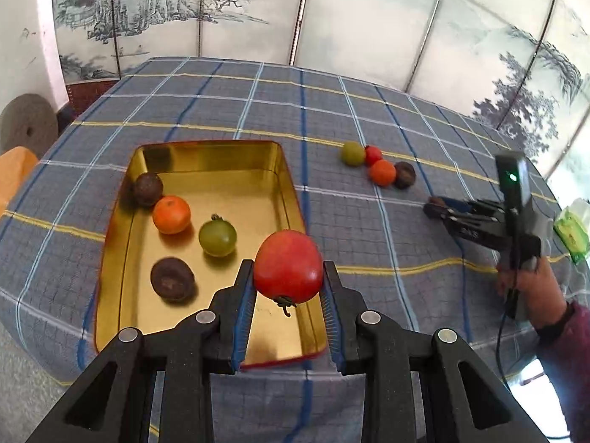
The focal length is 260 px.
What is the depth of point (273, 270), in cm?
9.9
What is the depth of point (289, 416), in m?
0.157
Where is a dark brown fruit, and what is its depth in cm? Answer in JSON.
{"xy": [171, 276], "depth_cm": 19.9}
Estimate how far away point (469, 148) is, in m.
0.519
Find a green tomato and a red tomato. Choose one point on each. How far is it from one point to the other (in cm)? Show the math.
Green tomato: pixel (218, 233), depth: about 23.0 cm
Red tomato: pixel (288, 261), depth: about 10.0 cm
Offset in the image plane: about 6.3 cm
Depth offset = 23.0 - 10.0 = 13.0 cm
Total distance = sqrt(offset in the image plane^2 + depth offset^2) = sqrt(6.3^2 + 13.0^2) = 14.4 cm
